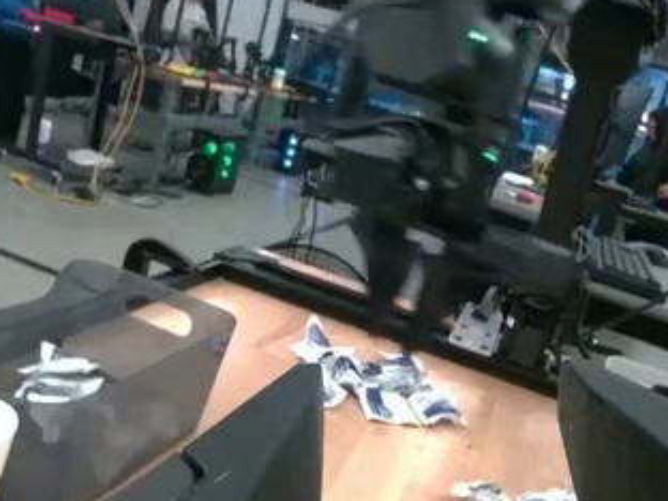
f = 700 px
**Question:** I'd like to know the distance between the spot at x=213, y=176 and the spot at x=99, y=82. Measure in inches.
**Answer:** 42.2 inches

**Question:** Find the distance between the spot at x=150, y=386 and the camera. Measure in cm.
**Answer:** 40.6 centimetres

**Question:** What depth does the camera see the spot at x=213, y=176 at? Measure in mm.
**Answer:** 5350 millimetres

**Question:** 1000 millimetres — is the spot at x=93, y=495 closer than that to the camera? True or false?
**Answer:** true

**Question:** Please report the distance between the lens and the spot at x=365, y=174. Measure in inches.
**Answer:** 15.2 inches

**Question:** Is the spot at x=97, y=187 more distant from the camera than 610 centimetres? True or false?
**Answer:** false

